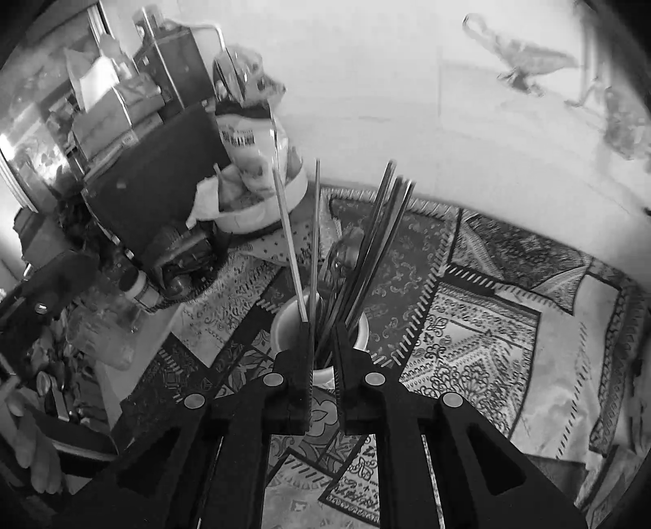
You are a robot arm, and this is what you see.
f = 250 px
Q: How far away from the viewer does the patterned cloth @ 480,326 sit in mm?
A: 274
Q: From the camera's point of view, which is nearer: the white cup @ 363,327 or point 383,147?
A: white cup @ 363,327
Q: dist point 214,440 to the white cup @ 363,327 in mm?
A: 175
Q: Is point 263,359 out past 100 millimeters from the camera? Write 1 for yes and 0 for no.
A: 1
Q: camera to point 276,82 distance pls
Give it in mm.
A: 281
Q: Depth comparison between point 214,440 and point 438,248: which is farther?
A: point 438,248
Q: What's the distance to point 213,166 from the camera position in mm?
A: 450
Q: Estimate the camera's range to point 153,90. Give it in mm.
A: 307
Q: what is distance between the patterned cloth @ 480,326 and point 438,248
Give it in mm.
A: 138
